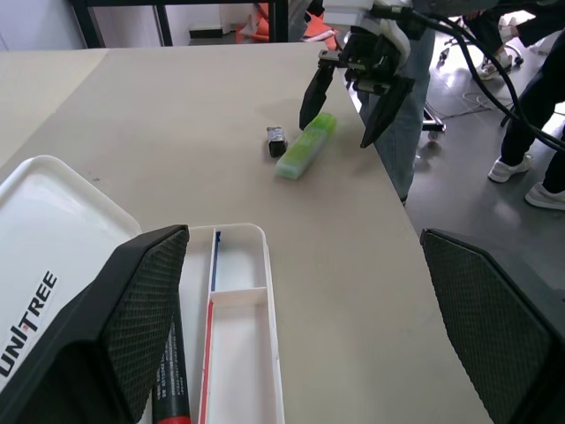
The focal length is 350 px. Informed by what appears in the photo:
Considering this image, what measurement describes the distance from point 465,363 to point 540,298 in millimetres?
27

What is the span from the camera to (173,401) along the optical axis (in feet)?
0.552

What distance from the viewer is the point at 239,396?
189mm

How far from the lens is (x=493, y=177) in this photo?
1.472m

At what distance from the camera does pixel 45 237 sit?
181 mm

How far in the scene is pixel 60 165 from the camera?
7.99 inches

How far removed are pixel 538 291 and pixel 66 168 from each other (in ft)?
0.754

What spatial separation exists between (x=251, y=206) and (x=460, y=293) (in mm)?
239

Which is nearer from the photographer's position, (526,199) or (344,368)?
(344,368)

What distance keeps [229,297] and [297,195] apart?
0.132 m

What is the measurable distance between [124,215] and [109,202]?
13 millimetres

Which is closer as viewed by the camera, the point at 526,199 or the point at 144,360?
the point at 144,360

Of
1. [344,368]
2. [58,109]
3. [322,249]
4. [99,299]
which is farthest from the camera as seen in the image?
[58,109]

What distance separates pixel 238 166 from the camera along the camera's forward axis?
358 millimetres

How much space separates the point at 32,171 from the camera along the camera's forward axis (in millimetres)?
189

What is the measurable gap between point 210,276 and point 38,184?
113 millimetres

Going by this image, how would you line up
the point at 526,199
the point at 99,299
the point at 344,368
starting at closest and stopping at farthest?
1. the point at 99,299
2. the point at 344,368
3. the point at 526,199

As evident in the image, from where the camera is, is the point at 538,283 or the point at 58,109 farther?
the point at 58,109

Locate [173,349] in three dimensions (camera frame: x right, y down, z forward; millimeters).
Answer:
(-59, 74, 189)

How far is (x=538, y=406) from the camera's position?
61 millimetres

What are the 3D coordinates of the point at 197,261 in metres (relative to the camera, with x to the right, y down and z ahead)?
(-0.061, 0.035, 0.256)

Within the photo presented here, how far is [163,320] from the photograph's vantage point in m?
0.084

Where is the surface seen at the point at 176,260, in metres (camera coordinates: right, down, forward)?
(-0.029, 0.012, 0.095)
